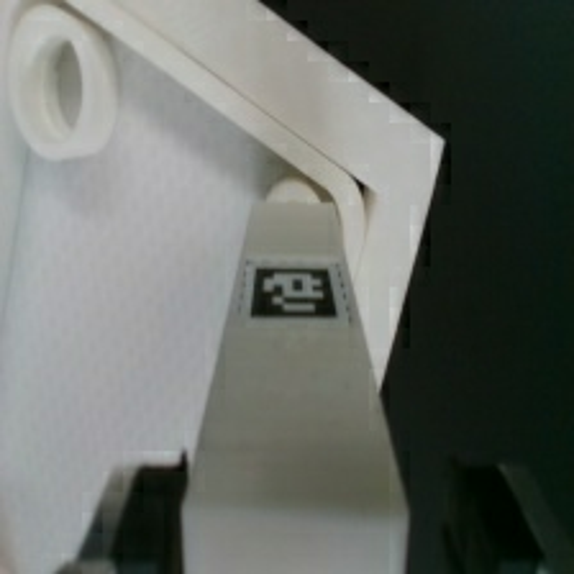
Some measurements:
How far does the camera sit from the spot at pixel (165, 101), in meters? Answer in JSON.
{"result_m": 0.188}
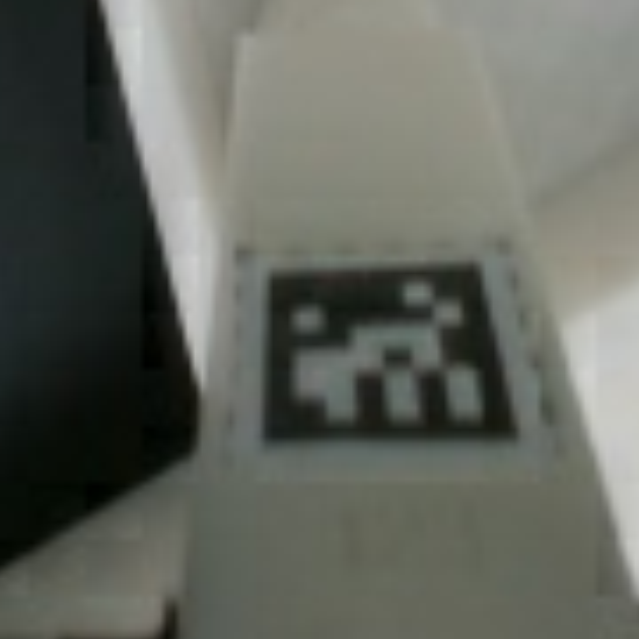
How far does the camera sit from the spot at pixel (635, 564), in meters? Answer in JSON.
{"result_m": 0.165}
